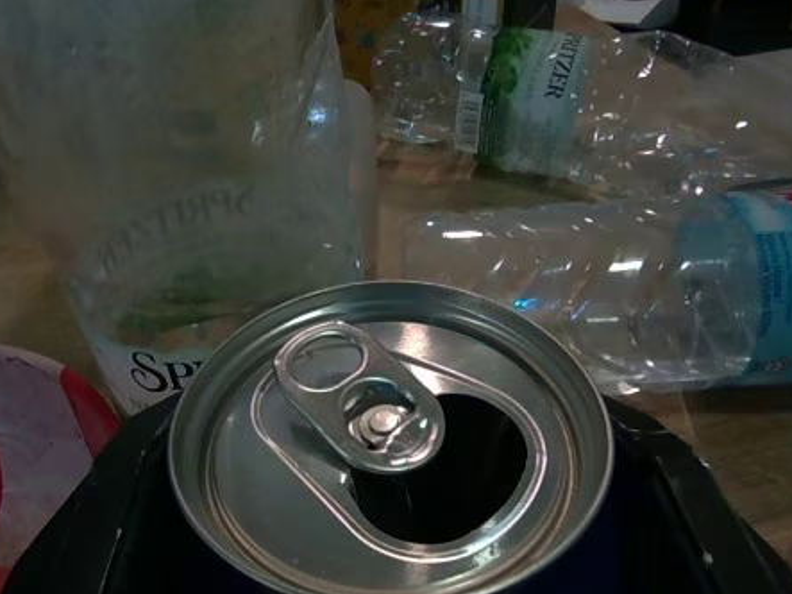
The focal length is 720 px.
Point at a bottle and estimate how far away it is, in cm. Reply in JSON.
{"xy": [646, 113], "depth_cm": 27.6}
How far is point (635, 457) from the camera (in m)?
0.076
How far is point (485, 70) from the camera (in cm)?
29.1
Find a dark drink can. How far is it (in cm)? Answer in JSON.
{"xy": [392, 451], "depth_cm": 7.6}
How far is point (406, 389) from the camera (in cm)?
8.0
